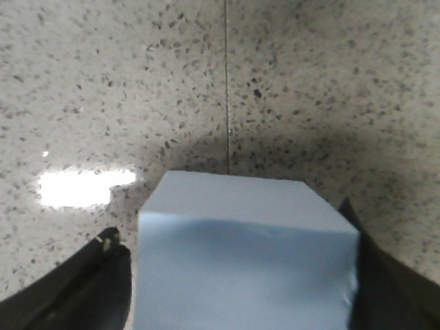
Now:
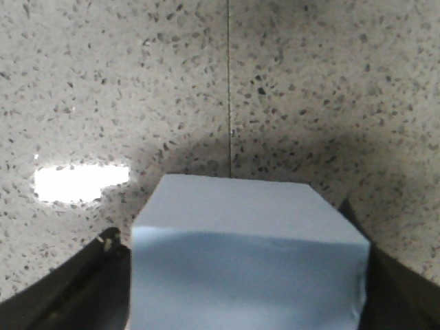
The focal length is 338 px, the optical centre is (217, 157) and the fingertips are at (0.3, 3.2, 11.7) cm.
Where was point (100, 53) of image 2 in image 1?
[107, 57]
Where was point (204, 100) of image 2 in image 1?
[203, 101]
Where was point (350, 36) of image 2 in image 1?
[339, 41]
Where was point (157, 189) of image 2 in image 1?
[160, 183]
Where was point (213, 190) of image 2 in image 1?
[212, 184]
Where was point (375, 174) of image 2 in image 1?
[366, 171]
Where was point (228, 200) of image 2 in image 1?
[226, 192]
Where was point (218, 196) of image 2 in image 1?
[216, 189]
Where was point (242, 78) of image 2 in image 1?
[239, 80]
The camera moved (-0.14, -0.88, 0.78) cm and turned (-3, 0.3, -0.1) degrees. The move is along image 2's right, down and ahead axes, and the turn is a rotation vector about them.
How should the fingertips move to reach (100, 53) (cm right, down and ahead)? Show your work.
In image 1: (107, 57)
Lens distortion: small
Without the rotation = (107, 57) rotated by (3, -0.3, 0.1) degrees = (103, 37)
Disparity in y = 37 - 53 = -16 px
Pixels from centre = 37 - 157 = -120 px
Depth = (focal length * move down - pixels from centre * move ahead) / disparity = (338 * (-0.88) - (-120) * 0.78) / (-16) = (-297.44 - (-93.6)) / (-16) = -203.84 / (-16) = 12.7 cm
Right of the camera = (x - centre x) * depth / focal length = (100 - 217) * 12.7 / 338 = -4.4 cm
Down from the camera = (y - centre y) * depth / focal length = (53 - 157) * 12.7 / 338 = -3.9 cm
From the fingertips = (right, down, depth) - fingertips = (-4.4, -3.9, 12.7) - (0.3, 3.2, 11.7) = (-4.7, -7.1, 1.0) cm
Between the fingers? no
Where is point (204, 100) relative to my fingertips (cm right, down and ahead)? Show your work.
In image 1: (203, 101)
Lens distortion: small
Without the rotation = (203, 101) rotated by (3, -0.3, 0.1) degrees = (201, 83)
Disparity in y = 83 - 100 = -17 px
Pixels from centre = 83 - 157 = -74 px
Depth = (focal length * move down - pixels from centre * move ahead) / disparity = (338 * (-0.88) - (-74) * 0.78) / (-17) = (-297.44 - (-57.72)) / (-17) = -239.72 / (-17) = 14.1 cm
Right of the camera = (x - centre x) * depth / focal length = (204 - 217) * 14.1 / 338 = -0.5 cm
Down from the camera = (y - centre y) * depth / focal length = (100 - 157) * 14.1 / 338 = -2.4 cm
From the fingertips = (right, down, depth) - fingertips = (-0.5, -2.4, 14.1) - (0.3, 3.2, 11.7) = (-0.8, -5.6, 2.4) cm
Between the fingers? no
